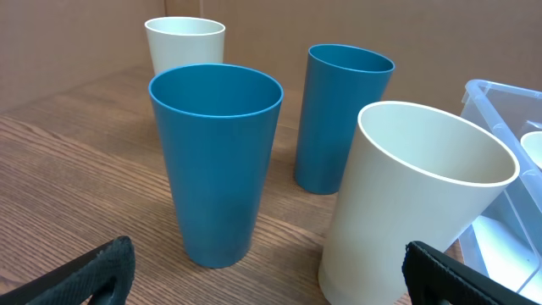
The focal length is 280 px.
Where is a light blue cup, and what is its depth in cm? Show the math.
Location: (217, 100)
Edges: (210, 63), (249, 244)
Apparent size = sqrt((249 - 210)^2 + (244 - 63)^2) = 185 px
True size: about 16.4 cm
Depth = focal length * true size / apparent size = 280 * 16.4 / 185 = 24.8 cm
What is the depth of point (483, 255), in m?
0.301
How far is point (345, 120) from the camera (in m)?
0.286
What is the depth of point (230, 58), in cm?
64.5
